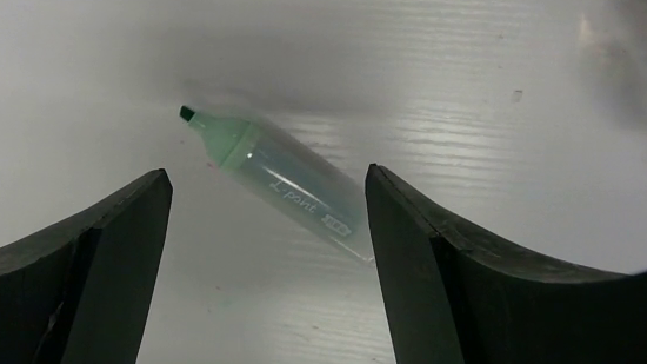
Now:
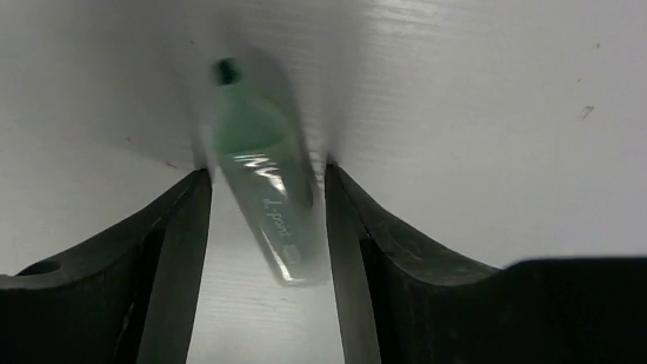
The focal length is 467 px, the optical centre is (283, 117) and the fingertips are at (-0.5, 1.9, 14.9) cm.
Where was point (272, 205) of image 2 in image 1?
[279, 186]
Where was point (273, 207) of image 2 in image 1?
[282, 188]
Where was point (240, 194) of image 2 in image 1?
[253, 188]
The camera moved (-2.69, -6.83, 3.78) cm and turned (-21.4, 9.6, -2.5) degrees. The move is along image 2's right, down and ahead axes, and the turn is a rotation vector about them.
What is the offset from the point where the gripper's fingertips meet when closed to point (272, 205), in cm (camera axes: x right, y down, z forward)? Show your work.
Same point in image 1: (279, 186)
Lens distortion: small
Without the rotation = (279, 186) rotated by (21.4, -9.6, 2.5) degrees = (199, 6)
Shift in y = 6 − 205 = -199 px
Pixels from centre = 6 − 117 = -111 px
Depth = (focal length × move down − pixels from centre × move ahead) / shift = (467 × (-6.83) − (-111) × 3.78) / (-199) = (-3189.61 − (-419.58)) / (-199) = -2770.03 / (-199) = 13.9 cm
Right of the camera = (x − centre x) × depth / focal length = (272 − 283) × 13.9 / 467 = -0.3 cm
Down from the camera = (y − centre y) × depth / focal length = (205 − 117) × 13.9 / 467 = 2.6 cm
From the fingertips = (right, down, depth) − fingertips = (-0.3, 2.6, 13.9) − (-0.5, 1.9, 14.9) = (0.2, 0.7, -1.0) cm
Would closing now pinch that exact spot? yes
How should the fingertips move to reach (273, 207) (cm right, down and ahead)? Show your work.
Same point in image 1: (282, 188)
Lens distortion: small
Without the rotation = (282, 188) rotated by (21.4, -9.6, 2.5) degrees = (202, 9)
Shift in y = 9 − 207 = -198 px
Pixels from centre = 9 − 117 = -108 px
Depth = (focal length × move down − pixels from centre × move ahead) / shift = (467 × (-6.83) − (-108) × 3.78) / (-198) = (-3189.61 − (-408.24)) / (-198) = -2781.37 / (-198) = 14.0 cm
Right of the camera = (x − centre x) × depth / focal length = (273 − 283) × 14.0 / 467 = -0.3 cm
Down from the camera = (y − centre y) × depth / focal length = (207 − 117) × 14.0 / 467 = 2.7 cm
From the fingertips = (right, down, depth) − fingertips = (-0.3, 2.7, 14.0) − (-0.5, 1.9, 14.9) = (0.2, 0.8, -0.9) cm
Would closing now pinch that exact spot? yes
